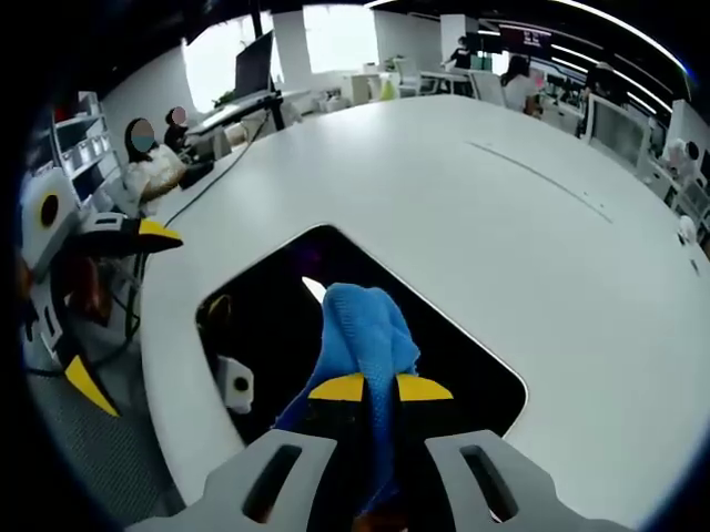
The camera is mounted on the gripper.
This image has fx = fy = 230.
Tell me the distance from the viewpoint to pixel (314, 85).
The camera is separated from pixel (314, 85) by 346.2 cm.
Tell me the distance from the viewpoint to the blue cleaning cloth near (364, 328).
The camera is separated from the blue cleaning cloth near (364, 328) by 11.3 cm.
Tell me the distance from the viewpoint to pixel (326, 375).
The camera is separated from pixel (326, 375) by 11.3 cm.
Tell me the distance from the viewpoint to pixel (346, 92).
The camera is separated from pixel (346, 92) by 352.2 cm.
